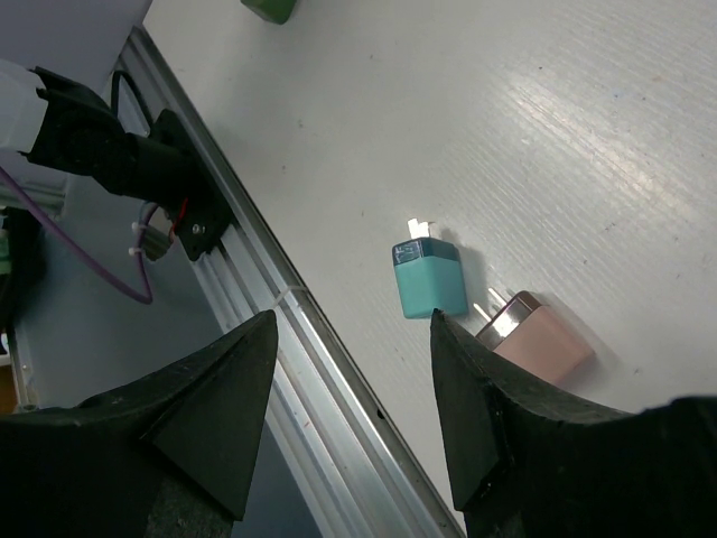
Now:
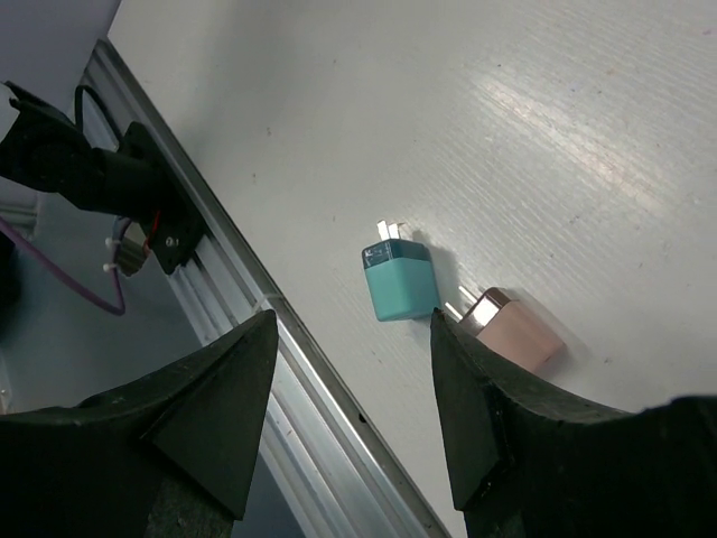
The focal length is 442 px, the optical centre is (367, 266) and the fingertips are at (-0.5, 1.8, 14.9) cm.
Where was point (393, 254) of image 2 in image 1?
[423, 252]
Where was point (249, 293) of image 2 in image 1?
[273, 283]
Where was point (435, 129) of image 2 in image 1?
[470, 129]
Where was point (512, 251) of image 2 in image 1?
[544, 256]
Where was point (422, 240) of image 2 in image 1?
[452, 240]
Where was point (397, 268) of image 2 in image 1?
[427, 266]
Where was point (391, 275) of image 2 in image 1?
[421, 273]
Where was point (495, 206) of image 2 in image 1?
[529, 210]
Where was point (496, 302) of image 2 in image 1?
[527, 305]
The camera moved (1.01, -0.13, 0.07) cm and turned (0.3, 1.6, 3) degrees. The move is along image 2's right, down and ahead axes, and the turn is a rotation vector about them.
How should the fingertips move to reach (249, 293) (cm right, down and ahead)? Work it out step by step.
Same point in image 1: (273, 283)
Lens distortion: small, but the point shifts too little to triangulate reliably
Depth ≈ 37.6 cm
Right of the camera = (x - centre x) × depth / focal length = (249 - 367) × 37.6 / 442 = -10.0 cm
Down from the camera = (y - centre y) × depth / focal length = (293 - 266) × 37.6 / 442 = 2.3 cm
From the fingertips = (right, down, depth) - fingertips = (-10.0, 2.3, 37.6) - (-0.5, 1.8, 14.9) = (-9.5, 0.5, 22.7) cm
Between the fingers? no
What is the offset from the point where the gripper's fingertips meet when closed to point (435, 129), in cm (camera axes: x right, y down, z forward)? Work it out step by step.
Same point in image 1: (470, 129)
Lens distortion: small
With the camera's turn undone = (470, 129) rotated by (-0.3, -1.6, -3) degrees = (450, 127)
Shift in x = 450 - 435 = 15 px
Pixels from centre = 450 - 367 = 83 px
Depth = (focal length × move right - pixels from centre × move ahead) / shift = (442 × 1.01 - 83 × 0.07) / 15 = (446.42 - 5.81) / 15 = 440.61 / 15 = 29.4 cm
Right of the camera = (x - centre x) × depth / focal length = (435 - 367) × 29.4 / 442 = 4.5 cm
Down from the camera = (y - centre y) × depth / focal length = (129 - 266) × 29.4 / 442 = -9.1 cm
From the fingertips = (right, down, depth) - fingertips = (4.5, -9.1, 29.4) - (-0.5, 1.8, 14.9) = (5.0, -10.9, 14.5) cm
Between the fingers? no
